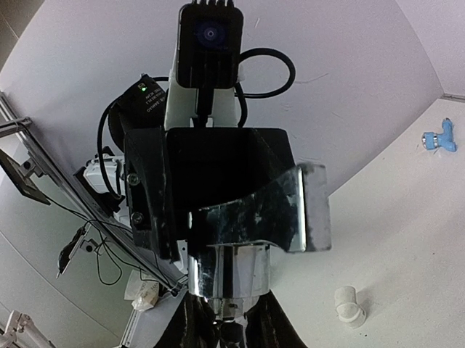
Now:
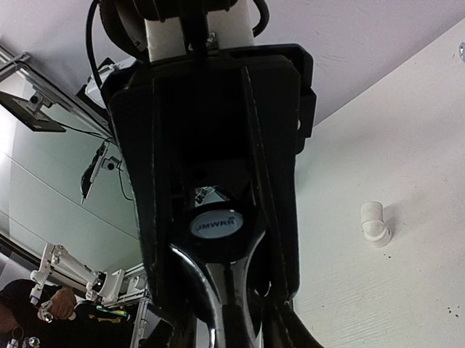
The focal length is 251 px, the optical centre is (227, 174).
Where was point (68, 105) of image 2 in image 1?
[58, 179]
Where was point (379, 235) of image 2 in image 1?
[354, 316]
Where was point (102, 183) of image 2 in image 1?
[77, 264]
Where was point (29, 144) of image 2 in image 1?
[10, 209]
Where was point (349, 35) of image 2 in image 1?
[323, 138]
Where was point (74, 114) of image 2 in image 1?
[62, 189]
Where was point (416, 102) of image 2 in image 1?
[385, 193]
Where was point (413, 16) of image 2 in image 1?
[381, 114]
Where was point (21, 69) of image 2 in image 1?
[20, 132]
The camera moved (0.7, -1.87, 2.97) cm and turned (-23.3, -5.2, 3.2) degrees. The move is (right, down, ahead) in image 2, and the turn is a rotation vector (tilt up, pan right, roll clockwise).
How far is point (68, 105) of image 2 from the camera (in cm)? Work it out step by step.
In image 1: (58, 179)
Lens distortion: too large to triangulate
Depth by eye ≈ 60.2 cm
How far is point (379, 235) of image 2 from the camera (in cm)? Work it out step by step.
In image 1: (354, 316)
Lens distortion: too large to triangulate
Depth by eye ≈ 29.6 cm
